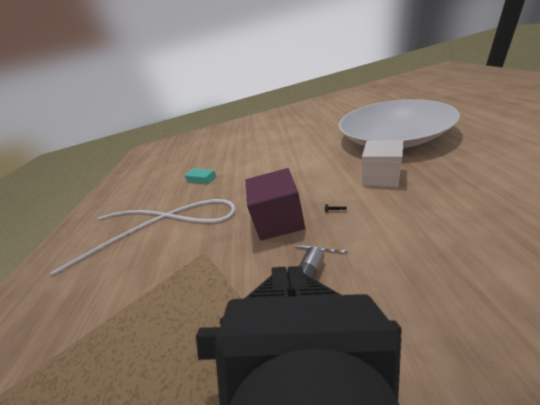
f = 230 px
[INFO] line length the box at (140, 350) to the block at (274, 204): 15.7 cm
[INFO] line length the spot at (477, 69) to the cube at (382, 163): 52.3 cm
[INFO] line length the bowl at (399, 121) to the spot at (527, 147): 17.1 cm
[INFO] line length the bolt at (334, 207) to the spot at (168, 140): 58.7 cm
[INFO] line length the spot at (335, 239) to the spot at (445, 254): 9.6 cm
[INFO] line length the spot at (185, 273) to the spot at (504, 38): 242.7 cm
